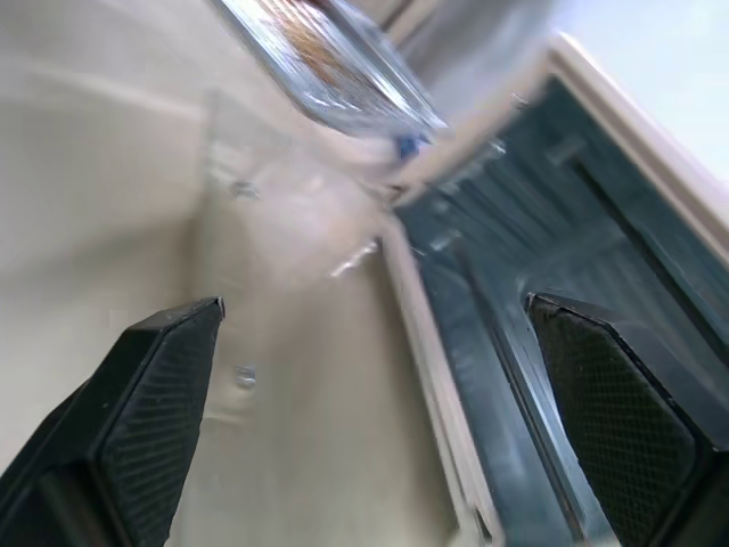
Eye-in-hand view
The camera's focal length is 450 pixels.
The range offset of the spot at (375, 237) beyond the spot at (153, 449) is three hundred sixteen millimetres.
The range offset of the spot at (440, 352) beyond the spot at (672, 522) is two hundred thirty millimetres.
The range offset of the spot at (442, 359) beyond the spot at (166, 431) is two hundred sixteen millimetres.
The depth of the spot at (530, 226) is three hundred seventy-six millimetres.
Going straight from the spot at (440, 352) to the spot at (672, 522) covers two hundred thirty-one millimetres.
